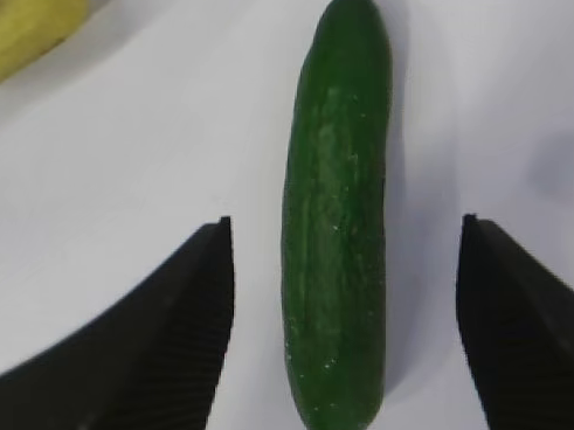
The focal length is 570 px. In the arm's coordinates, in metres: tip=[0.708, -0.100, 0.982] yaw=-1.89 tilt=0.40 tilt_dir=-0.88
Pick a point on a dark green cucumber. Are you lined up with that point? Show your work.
Dark green cucumber: at (333, 189)
Spot straight below the gripper: (267, 165)
Offset right in the picture ≈ 0.020 m
Offset up in the picture ≈ -0.003 m
Picture right, in the arm's axes = (cos(yaw), sin(yaw)) = (cos(-1.89), sin(-1.89)) = (-0.314, -0.949)
Picture up, in the arm's axes = (-sin(yaw), cos(yaw)) = (0.949, -0.314)
Move = offset right × picture right + offset up × picture up = 0.020 × (-0.314, -0.949) + (-0.003) × (0.949, -0.314) = (-0.009, -0.018) m
Target = tip + move = (0.708, -0.100) + (-0.009, -0.018) = (0.699, -0.118) m
Length of the move = √((-0.009)² + (-0.018)²) = 0.02012 m
Lined up (within 0.02 m)? 0.02012 ≥ 0.02, so no
